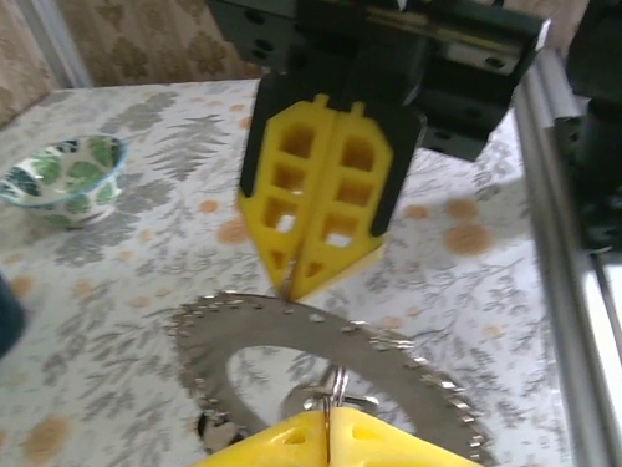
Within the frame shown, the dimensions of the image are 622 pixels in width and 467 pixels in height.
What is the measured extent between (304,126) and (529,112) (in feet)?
1.55

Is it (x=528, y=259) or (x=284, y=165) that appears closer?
(x=284, y=165)

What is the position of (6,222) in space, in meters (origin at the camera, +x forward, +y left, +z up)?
(0.519, 0.323, 0.012)

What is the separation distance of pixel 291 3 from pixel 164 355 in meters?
0.27

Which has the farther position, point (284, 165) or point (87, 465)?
point (87, 465)

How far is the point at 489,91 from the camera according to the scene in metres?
0.16

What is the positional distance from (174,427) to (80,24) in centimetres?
73.6

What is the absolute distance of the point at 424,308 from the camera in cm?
34.4

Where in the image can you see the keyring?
(203,349)

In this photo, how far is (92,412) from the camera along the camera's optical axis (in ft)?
1.04

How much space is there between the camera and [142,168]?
1.859ft

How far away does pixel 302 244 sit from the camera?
15.3cm

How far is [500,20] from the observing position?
0.467ft

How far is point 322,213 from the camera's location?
151mm

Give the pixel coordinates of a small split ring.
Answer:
[336,390]

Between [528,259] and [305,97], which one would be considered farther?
[528,259]

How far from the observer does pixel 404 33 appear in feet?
0.47

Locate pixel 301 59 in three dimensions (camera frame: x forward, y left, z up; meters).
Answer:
(0.152, 0.003, 0.053)

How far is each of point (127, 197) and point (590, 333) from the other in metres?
0.45
